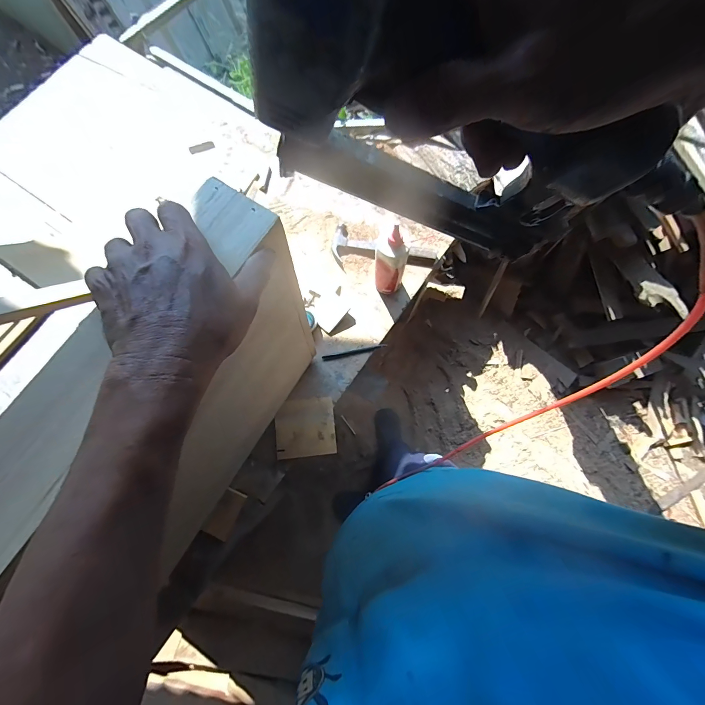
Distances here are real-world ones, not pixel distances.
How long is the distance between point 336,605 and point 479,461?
1200 millimetres

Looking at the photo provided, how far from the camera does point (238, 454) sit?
69.4cm

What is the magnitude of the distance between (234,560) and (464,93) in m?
1.239

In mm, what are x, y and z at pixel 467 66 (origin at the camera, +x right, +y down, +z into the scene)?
(44, -110, 130)

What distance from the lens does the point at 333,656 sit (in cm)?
25.7

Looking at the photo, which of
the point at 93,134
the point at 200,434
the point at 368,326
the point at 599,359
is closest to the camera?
the point at 200,434

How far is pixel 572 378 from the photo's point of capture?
1383 mm

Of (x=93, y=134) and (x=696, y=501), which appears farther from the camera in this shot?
(x=696, y=501)

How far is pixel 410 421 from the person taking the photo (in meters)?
1.321

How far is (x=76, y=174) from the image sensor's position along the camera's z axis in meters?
0.943

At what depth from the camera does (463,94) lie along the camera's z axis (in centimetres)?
13.6

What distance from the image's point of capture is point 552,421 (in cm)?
139.3

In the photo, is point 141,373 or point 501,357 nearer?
point 141,373

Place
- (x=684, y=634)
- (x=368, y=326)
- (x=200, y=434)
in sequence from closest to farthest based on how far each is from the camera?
(x=684, y=634), (x=200, y=434), (x=368, y=326)

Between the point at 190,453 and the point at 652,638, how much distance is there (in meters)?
0.645

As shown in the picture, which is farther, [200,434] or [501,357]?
[501,357]

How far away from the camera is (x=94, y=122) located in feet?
3.337

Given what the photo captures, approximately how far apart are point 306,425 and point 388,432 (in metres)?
0.624

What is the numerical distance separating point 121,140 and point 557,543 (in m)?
1.372

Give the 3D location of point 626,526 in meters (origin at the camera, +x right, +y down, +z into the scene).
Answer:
(0.182, 0.116, 0.226)

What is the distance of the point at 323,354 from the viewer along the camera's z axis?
2.568 ft

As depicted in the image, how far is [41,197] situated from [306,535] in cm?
123.9

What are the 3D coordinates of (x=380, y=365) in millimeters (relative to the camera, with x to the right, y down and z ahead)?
(107, 50, 1299)
